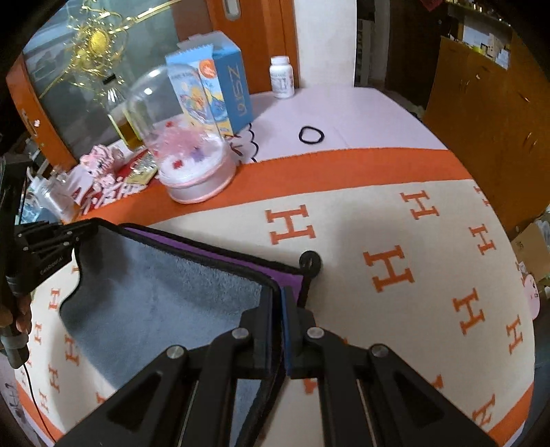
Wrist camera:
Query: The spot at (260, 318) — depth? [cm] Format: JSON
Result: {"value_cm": 9.0}
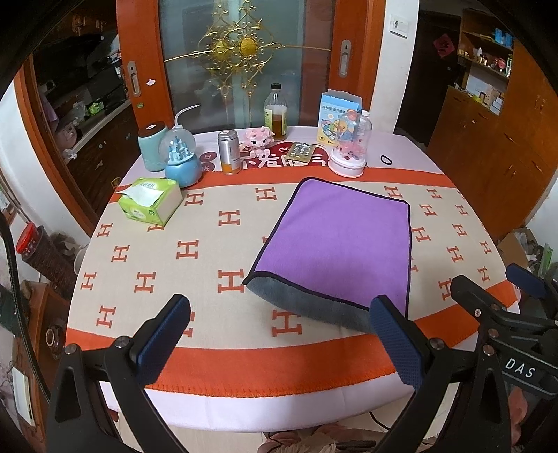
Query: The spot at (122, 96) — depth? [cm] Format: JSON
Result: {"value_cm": 130.1}
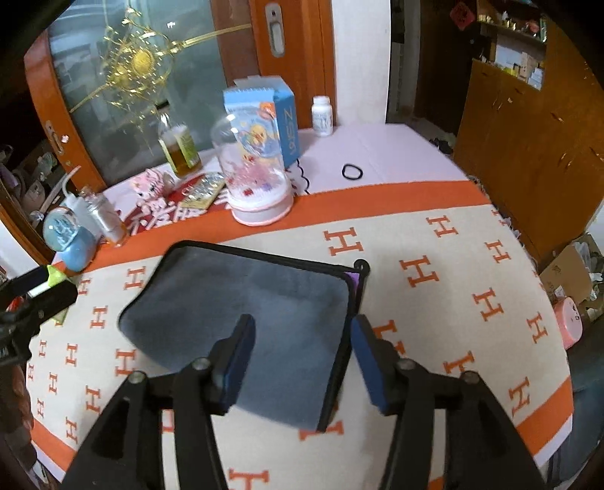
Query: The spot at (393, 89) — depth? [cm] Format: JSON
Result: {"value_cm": 229.1}
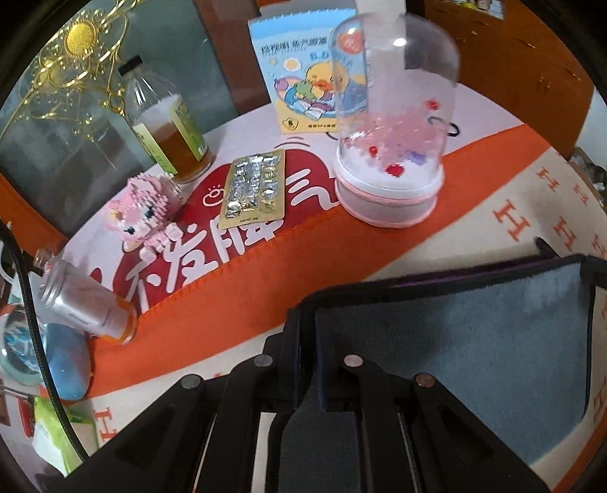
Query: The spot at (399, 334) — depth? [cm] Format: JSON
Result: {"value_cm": 14.4}
